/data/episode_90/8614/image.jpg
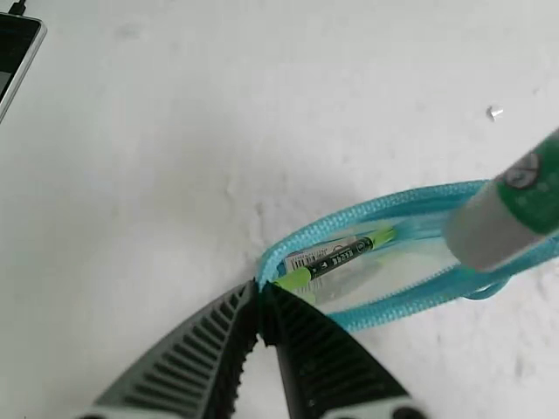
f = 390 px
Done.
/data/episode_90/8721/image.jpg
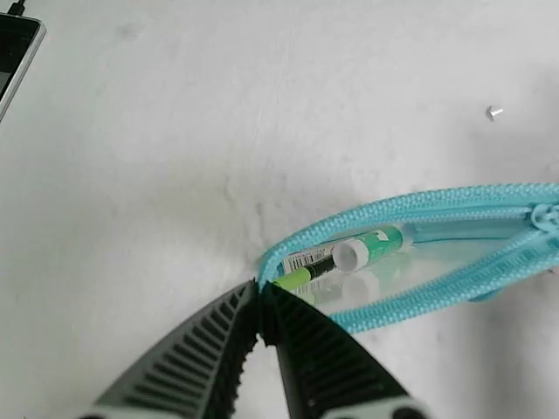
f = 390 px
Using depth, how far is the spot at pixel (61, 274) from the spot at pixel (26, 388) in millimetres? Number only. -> 88
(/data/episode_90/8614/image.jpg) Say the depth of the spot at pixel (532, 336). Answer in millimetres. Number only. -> 290
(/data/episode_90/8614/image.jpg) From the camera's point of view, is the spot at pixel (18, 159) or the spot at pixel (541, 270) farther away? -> spot at pixel (18, 159)
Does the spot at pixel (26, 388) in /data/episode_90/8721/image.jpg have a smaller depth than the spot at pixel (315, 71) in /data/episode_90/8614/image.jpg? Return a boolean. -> True
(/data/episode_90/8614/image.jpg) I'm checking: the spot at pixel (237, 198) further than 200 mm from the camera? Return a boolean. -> True
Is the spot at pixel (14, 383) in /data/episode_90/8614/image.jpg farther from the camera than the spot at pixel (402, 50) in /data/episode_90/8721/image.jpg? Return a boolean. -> False
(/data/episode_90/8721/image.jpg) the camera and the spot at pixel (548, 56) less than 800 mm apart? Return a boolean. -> True
